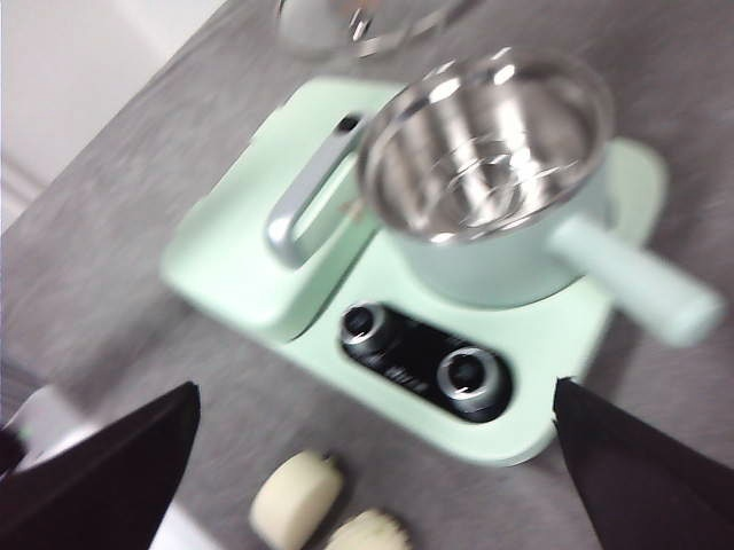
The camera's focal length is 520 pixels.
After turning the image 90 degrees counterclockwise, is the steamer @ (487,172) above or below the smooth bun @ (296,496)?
above
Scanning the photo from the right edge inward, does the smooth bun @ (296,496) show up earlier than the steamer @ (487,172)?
no
